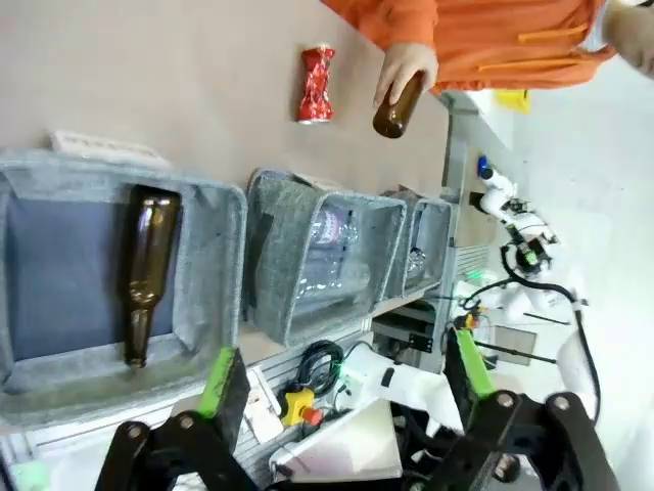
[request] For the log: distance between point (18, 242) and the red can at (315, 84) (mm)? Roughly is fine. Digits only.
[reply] 435
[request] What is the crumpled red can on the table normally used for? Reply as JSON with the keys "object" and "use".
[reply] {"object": "red can", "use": "holding a drink"}
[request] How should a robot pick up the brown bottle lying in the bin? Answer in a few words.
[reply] Gently but securely, without dropping it
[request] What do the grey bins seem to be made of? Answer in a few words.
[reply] Felt or a felt-like fabric
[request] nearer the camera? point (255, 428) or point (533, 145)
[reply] point (255, 428)
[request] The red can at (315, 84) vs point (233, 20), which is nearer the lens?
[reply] point (233, 20)
